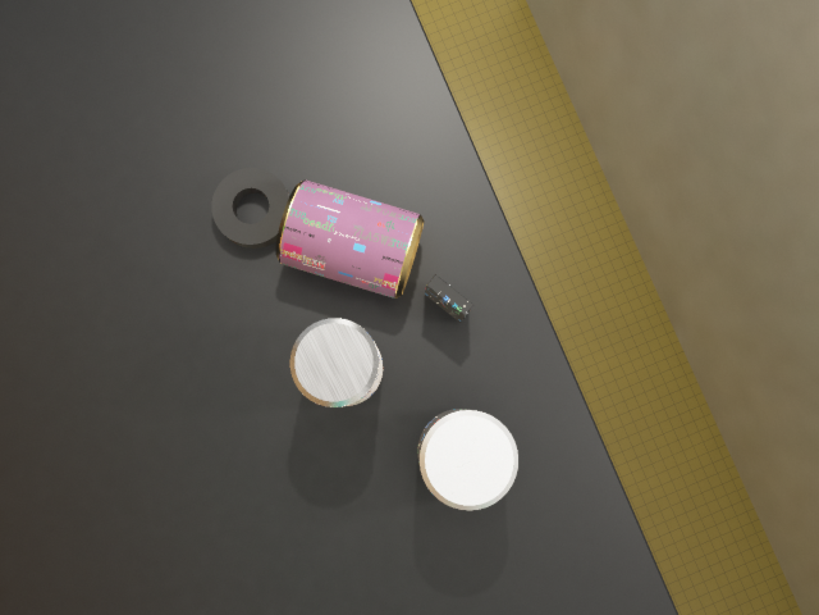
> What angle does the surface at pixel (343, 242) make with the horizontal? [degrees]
16 deg
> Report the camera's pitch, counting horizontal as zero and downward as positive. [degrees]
84 deg
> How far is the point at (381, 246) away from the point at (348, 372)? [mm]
115 mm
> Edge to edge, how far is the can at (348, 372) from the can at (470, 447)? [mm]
53 mm
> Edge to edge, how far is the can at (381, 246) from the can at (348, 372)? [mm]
35 mm
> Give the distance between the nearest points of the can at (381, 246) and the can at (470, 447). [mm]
104 mm
